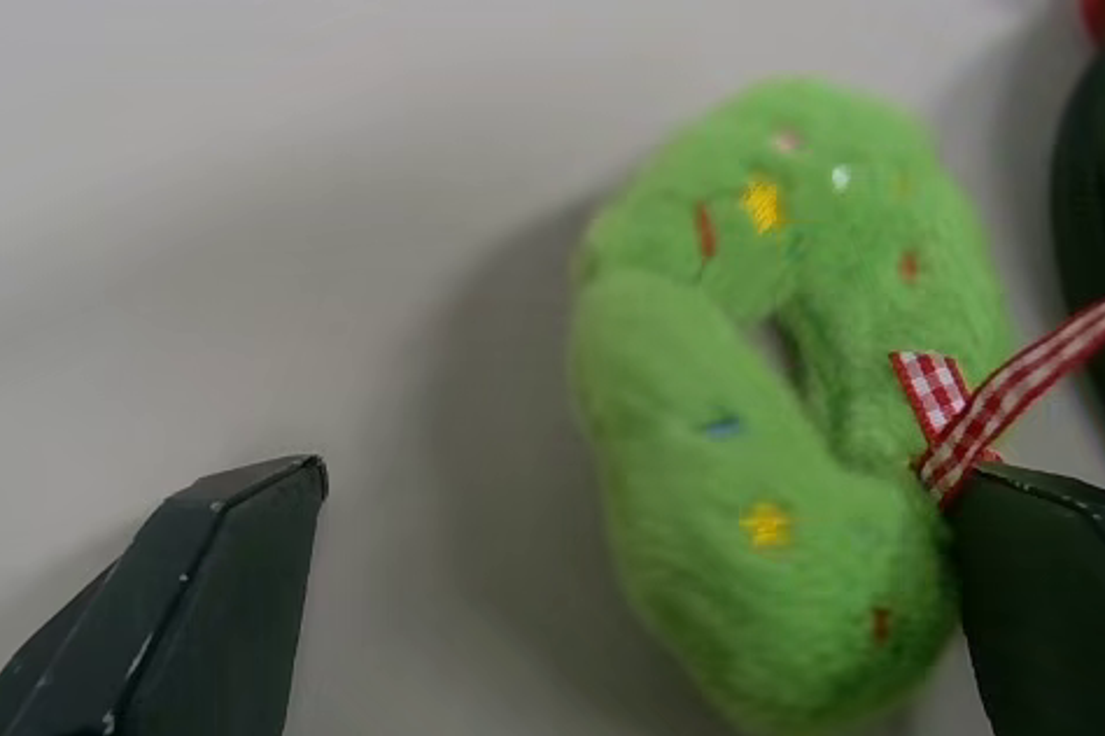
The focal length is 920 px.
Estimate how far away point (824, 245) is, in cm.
10.6
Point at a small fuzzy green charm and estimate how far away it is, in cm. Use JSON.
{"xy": [777, 534], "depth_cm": 8.8}
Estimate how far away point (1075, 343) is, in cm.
11.1
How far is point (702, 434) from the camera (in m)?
0.090
